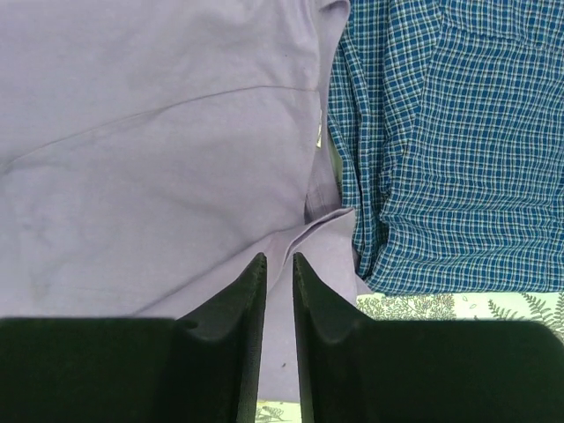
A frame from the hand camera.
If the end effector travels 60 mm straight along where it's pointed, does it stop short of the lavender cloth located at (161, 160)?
Yes.
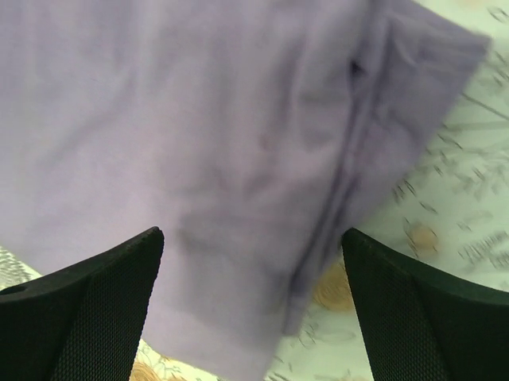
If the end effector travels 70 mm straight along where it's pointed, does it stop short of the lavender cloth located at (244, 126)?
No.
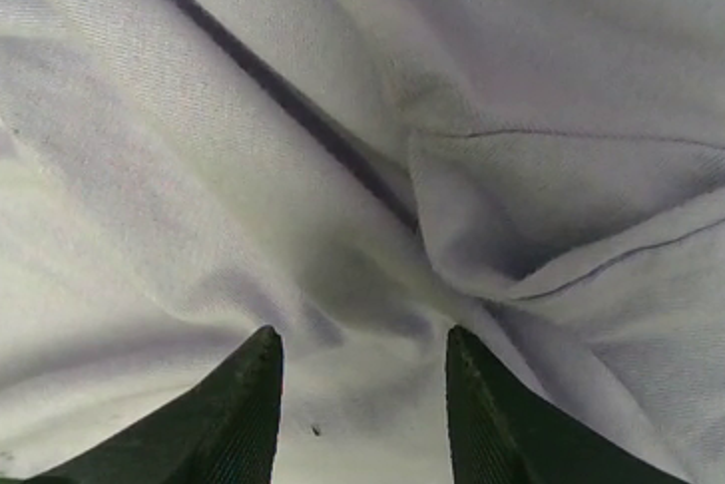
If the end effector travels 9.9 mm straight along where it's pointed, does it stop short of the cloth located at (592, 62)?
Yes.
